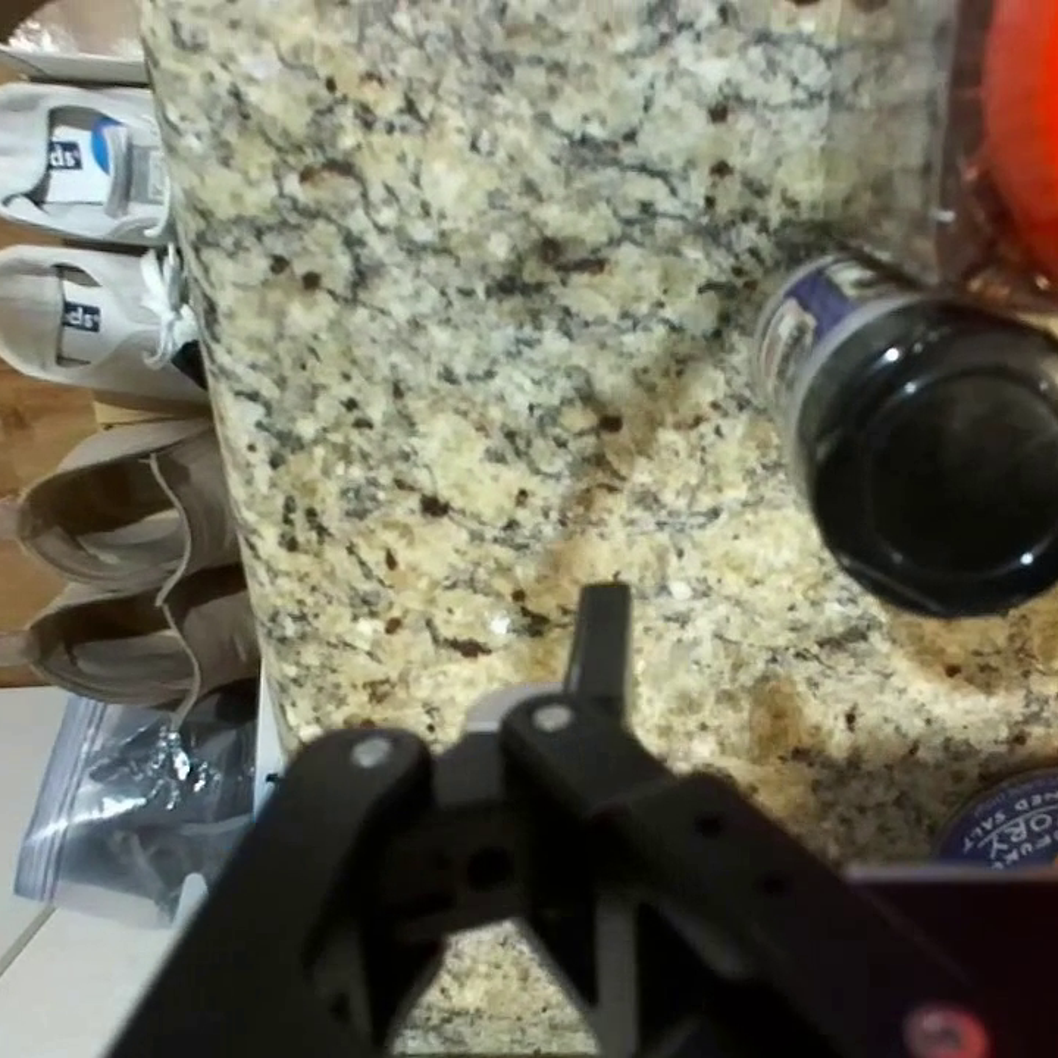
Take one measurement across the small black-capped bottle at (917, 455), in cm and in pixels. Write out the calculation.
Real size ≈ 4.1 cm
Opposite edges: (860, 585), (982, 308)
Size in pixels = √((982 − 860)² + (585 − 308)²) = 303 px
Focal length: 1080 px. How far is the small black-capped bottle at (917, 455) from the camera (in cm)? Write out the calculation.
Depth = focal length × real size ÷ size in pixels = 1080 × 4.1 ÷ 303 = 14.6 cm
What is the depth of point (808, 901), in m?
0.084
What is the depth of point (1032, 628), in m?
0.277
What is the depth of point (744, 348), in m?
0.253
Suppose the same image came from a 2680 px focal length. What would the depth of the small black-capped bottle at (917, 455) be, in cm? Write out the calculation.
Depth = focal length × real size ÷ size in pixels = 2680 × 4.1 ÷ 303 = 36.3 cm
